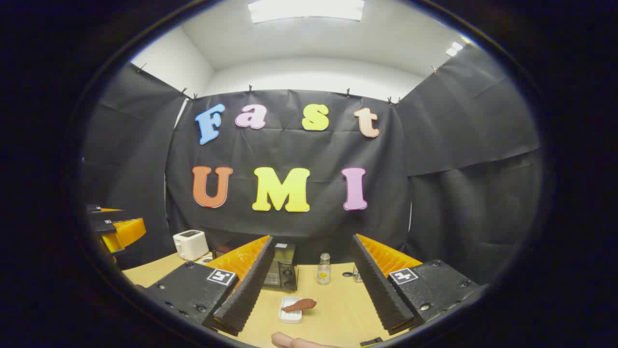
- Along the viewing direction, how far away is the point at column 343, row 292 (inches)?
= 19.0
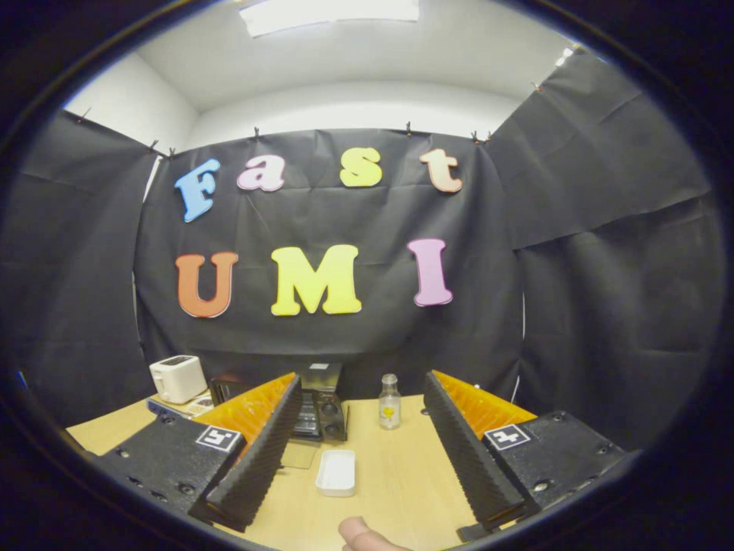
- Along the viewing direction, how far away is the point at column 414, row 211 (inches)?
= 40.6
